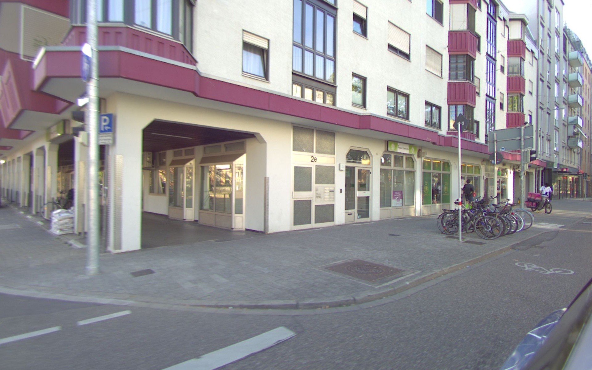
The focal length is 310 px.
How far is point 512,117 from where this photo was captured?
945 inches

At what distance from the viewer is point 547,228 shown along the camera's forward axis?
452 inches

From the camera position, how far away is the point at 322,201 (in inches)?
422

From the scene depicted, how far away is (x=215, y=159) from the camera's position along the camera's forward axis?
10739mm

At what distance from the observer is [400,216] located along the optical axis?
555 inches

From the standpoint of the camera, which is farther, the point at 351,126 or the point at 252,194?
the point at 351,126

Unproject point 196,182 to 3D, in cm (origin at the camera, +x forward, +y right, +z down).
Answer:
(1211, -379, 2)

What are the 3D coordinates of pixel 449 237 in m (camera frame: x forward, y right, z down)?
(8.65, 4.45, 1.54)

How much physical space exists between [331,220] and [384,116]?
13.3 ft

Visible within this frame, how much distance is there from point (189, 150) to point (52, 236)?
536cm

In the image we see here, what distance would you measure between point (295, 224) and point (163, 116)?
5036 mm

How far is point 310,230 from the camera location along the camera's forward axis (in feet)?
31.4

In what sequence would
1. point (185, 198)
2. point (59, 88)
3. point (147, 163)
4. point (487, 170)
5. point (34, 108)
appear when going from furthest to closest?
point (487, 170), point (147, 163), point (185, 198), point (34, 108), point (59, 88)

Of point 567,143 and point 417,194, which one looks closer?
point 417,194

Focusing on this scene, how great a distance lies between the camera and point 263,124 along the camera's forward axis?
30.0 feet

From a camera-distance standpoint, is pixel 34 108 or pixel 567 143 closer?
pixel 34 108

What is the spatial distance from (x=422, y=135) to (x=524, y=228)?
4.84 metres

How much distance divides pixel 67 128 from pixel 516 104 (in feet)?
102

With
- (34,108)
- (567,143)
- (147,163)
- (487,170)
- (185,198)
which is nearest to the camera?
(34,108)

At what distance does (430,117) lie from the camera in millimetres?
16078

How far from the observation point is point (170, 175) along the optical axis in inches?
511

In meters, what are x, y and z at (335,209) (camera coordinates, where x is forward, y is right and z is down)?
(11.19, 1.58, 0.99)

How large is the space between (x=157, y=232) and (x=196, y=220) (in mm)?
2747
